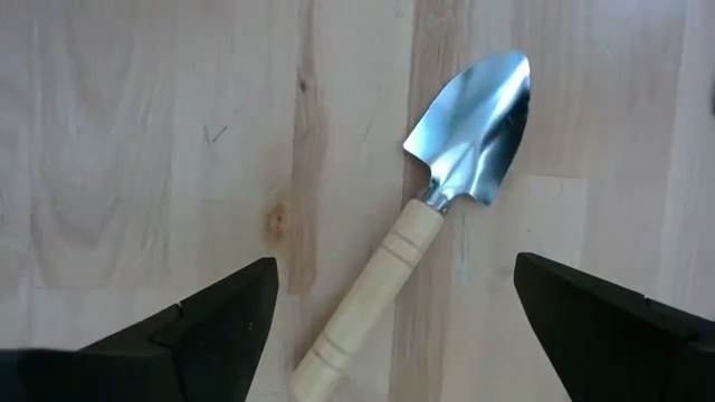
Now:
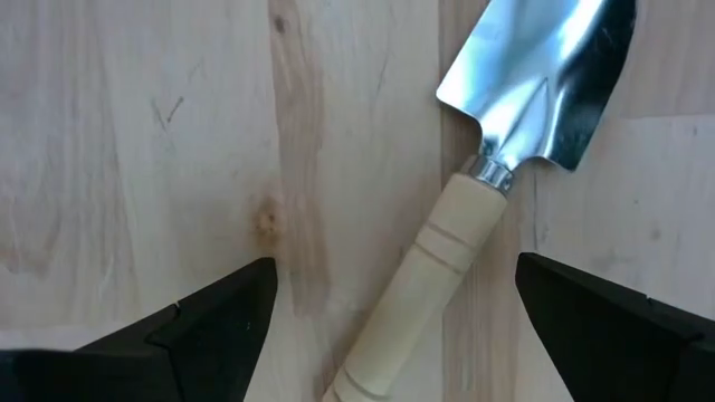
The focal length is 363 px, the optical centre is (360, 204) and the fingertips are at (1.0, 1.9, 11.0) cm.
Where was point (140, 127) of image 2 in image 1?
[191, 144]
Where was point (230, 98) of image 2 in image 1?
[261, 131]
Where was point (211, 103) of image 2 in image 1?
[247, 133]
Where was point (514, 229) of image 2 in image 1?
[449, 241]
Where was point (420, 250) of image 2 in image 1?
[385, 249]
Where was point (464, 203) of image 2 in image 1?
[416, 219]
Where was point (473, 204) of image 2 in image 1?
[422, 220]
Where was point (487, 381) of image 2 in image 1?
[424, 353]
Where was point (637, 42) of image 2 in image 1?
[529, 128]
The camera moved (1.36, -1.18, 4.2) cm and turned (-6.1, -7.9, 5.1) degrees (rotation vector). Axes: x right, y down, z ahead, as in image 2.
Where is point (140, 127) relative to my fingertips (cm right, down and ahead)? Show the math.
Same point in image 1: (191, 144)
Lens distortion: small
Corrected for the turn = (191, 144) rotated by (6.1, 7.9, -5.1) degrees = (240, 121)
Shift in x = 240 - 140 = 100 px
Pixels from centre = 240 - 360 = -120 px
Depth = (focal length * move right - pixels from centre * move ahead) / shift = (363 * 1.36 - (-120) * 4.2) / 100 = (493.68 - (-504)) / 100 = 997.68 / 100 = 10.0 cm
Right of the camera = (x - centre x) * depth / focal length = (140 - 360) * 10.0 / 363 = -6.1 cm
Down from the camera = (y - centre y) * depth / focal length = (127 - 204) * 10.0 / 363 = -2.1 cm
Offset = (right, down, depth) - fingertips = (-6.1, -2.1, 10.0) - (1.0, 1.9, 11.0) = (-7.1, -4.0, -1.0) cm
If I closed now, would that point be between the fingertips? no
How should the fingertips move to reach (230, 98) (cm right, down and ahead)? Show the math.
Same point in image 1: (261, 131)
Lens distortion: small
Corrected for the turn = (261, 131) rotated by (6.1, 7.9, -5.1) degrees = (304, 99)
Shift in x = 304 - 230 = 74 px
Pixels from centre = 304 - 360 = -56 px
Depth = (focal length * move right - pixels from centre * move ahead) / shift = (363 * 1.36 - (-56) * 4.2) / 74 = (493.68 - (-235.2)) / 74 = 728.88 / 74 = 9.8 cm
Right of the camera = (x - centre x) * depth / focal length = (230 - 360) * 9.8 / 363 = -3.5 cm
Down from the camera = (y - centre y) * depth / focal length = (98 - 204) * 9.8 / 363 = -2.9 cm
Offset = (right, down, depth) - fingertips = (-3.5, -2.9, 9.8) - (1.0, 1.9, 11.0) = (-4.5, -4.8, -1.2) cm
If I closed now, would that point be between the fingertips? no
